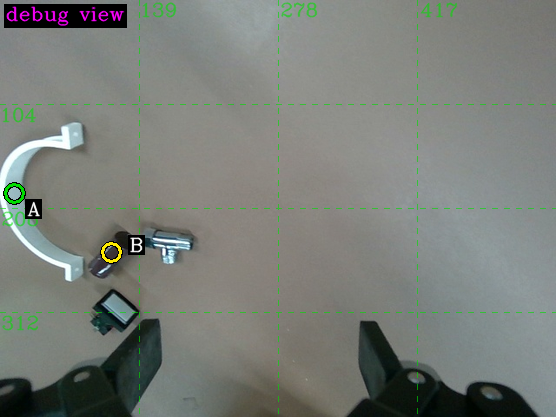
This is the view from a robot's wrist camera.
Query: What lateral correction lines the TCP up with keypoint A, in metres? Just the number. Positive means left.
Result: 0.318
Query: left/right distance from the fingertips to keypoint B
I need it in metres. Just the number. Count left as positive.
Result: 0.194
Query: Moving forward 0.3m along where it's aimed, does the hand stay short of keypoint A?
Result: No
